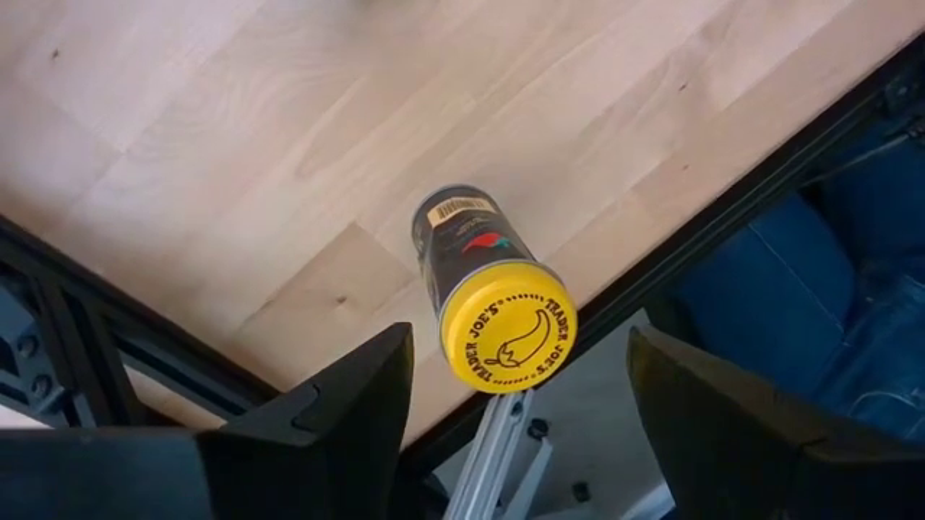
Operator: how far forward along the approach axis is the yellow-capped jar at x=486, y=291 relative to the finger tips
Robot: 1.9 inches
